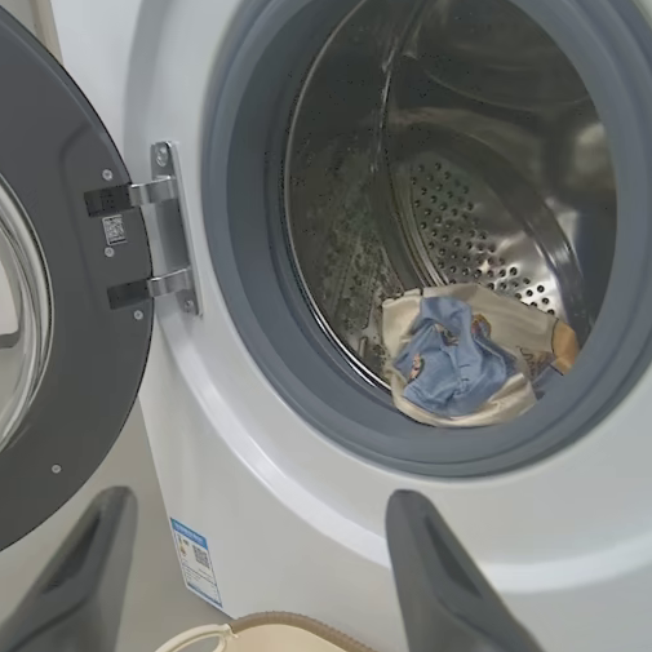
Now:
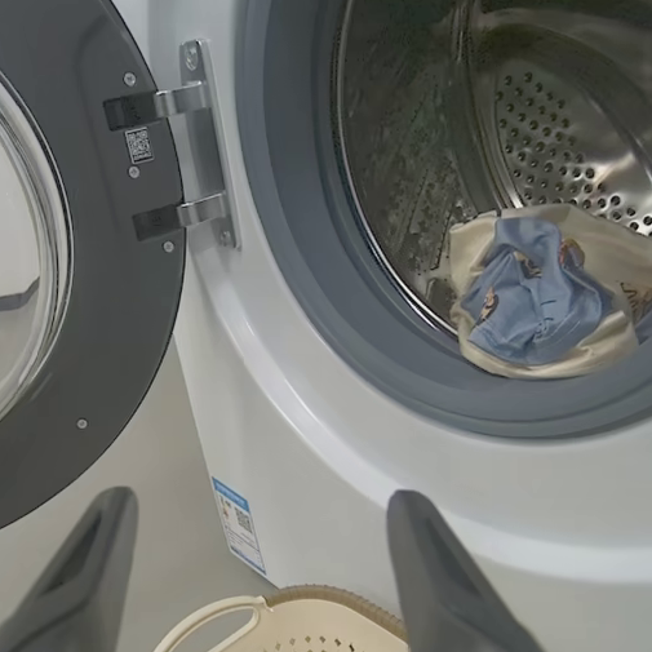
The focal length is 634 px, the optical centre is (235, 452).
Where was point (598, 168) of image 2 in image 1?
[498, 244]
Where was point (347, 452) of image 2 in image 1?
[300, 491]
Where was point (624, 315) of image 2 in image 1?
[523, 376]
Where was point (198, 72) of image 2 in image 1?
[167, 169]
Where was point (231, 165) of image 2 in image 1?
[196, 246]
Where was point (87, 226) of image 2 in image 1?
[68, 298]
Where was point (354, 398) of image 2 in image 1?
[305, 444]
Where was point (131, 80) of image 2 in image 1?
[108, 175]
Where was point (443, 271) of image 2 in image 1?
[373, 332]
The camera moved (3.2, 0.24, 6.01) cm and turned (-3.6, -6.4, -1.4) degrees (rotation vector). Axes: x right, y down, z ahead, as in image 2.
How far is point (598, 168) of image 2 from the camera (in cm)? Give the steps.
Match in image 1: (498, 244)
Lens distortion: too large to triangulate
Estimated depth: about 59.7 cm
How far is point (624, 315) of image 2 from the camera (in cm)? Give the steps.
Match in image 1: (523, 376)
Lens distortion: too large to triangulate
Estimated depth: about 35.4 cm
